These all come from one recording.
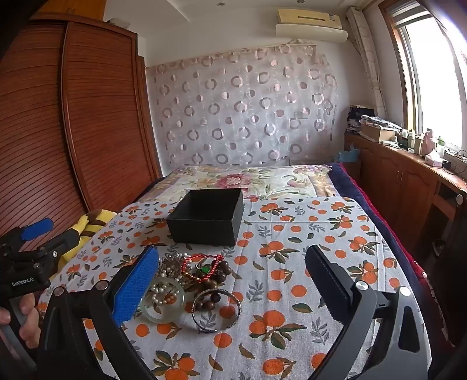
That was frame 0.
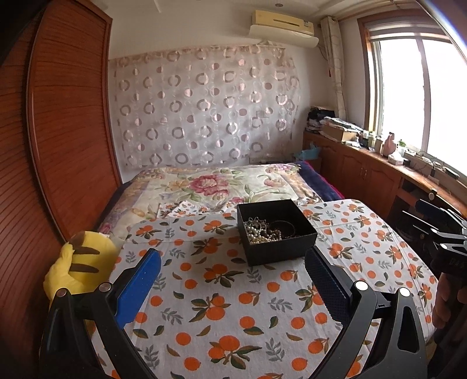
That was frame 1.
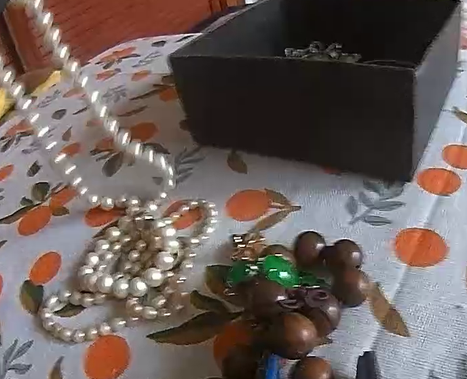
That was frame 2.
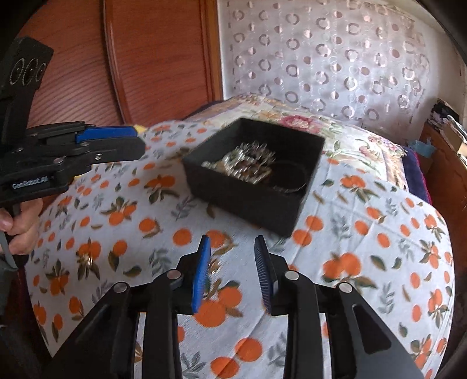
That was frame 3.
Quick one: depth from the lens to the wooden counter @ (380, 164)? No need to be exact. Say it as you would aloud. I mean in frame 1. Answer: One hundred eight centimetres
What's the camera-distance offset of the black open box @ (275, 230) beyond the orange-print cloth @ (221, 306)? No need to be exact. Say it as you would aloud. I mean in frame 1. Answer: Twelve centimetres
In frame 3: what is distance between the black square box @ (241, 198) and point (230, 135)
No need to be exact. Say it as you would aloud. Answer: Eleven centimetres
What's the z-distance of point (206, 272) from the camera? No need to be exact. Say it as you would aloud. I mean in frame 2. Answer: Seventeen centimetres
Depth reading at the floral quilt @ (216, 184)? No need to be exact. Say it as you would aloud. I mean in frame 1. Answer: One hundred twenty-three centimetres
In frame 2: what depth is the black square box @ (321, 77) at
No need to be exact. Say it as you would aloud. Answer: Seventeen centimetres
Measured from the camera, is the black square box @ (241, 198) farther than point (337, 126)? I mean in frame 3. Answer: No
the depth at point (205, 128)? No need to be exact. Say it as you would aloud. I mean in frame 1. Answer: One hundred ninety-nine centimetres
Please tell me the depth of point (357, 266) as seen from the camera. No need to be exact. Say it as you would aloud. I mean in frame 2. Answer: Fourteen centimetres
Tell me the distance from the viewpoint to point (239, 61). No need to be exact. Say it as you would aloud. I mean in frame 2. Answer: Eighteen centimetres
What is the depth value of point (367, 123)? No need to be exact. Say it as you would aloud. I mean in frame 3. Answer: One hundred forty-one centimetres
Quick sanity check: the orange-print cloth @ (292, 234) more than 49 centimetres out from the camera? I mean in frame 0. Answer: No
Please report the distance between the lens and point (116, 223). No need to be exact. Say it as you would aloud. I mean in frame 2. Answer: Twenty-one centimetres
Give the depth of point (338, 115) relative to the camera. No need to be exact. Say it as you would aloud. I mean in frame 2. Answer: Seventeen centimetres
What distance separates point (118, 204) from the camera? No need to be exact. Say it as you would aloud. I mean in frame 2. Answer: Twenty-two centimetres
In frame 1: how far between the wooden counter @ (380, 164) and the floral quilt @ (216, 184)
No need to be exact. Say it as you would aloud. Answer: One hundred thirty-three centimetres
